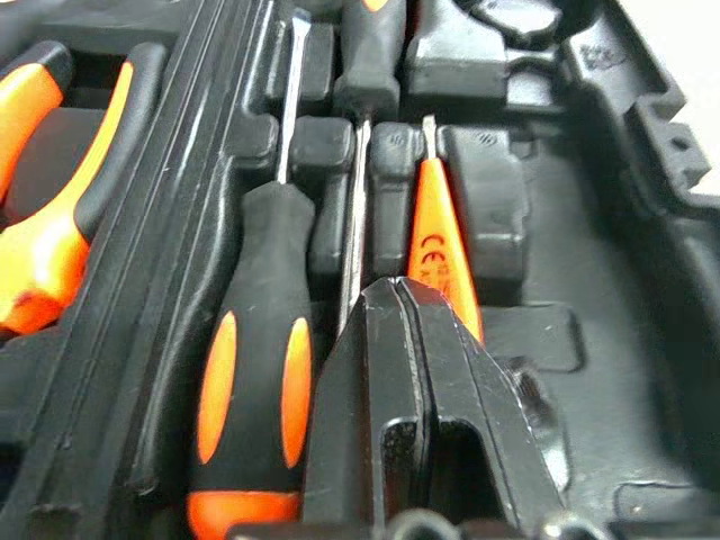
**Question:** In terms of distance to the camera, which is greater: point (141, 497) or point (582, 308)?
**Answer:** point (582, 308)

**Question:** Determine the distance from point (141, 497) to the black-orange handle at (257, 377). (Unit: millimetres)
**Answer:** 29

**Question:** Please report the distance between the lens and point (612, 402). (Unit: millimetres)
**Answer:** 107

**Question:** Need depth of the black-orange handle at (257, 377) from the camera. (Unit: millimetres)
**Answer:** 84

**Question:** Which is further into the scene, point (441, 53) or point (459, 171)?
**Answer:** point (441, 53)

